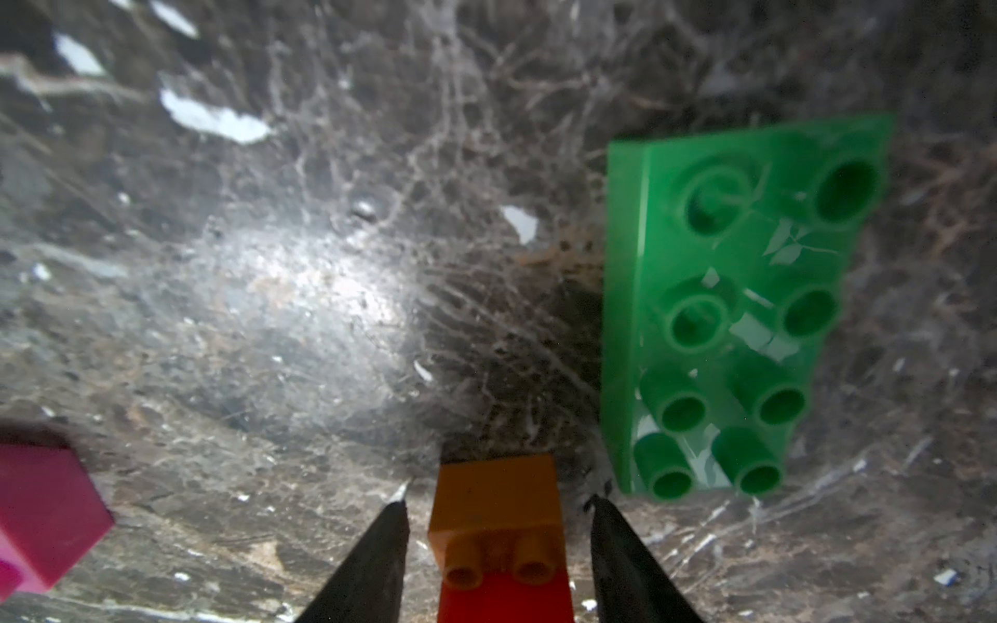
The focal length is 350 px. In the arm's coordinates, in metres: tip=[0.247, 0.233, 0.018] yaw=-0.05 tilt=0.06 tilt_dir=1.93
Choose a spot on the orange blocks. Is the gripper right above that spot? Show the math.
Orange blocks: at (496, 501)
Where the gripper would land: (495, 519)
Offset right in the image ≈ 0.000 m
Offset up in the image ≈ 0.013 m
Image right, in the arm's axes = (cos(yaw), sin(yaw)) = (cos(-0.05), sin(-0.05)) = (0.999, -0.050)
Image up, in the arm's axes = (-sin(yaw), cos(yaw)) = (0.050, 0.999)
Move = offset right × image right + offset up × image up = 0.000 × (0.999, -0.050) + 0.013 × (0.050, 0.999) = (0.001, 0.013) m
Goal = tip + move = (0.247, 0.233) + (0.001, 0.013) = (0.248, 0.246) m
Distance to move = √(0.001² + 0.013²) = 0.013 m
Lined up (within 0.02 m)? 0.013 < 0.02, so yes
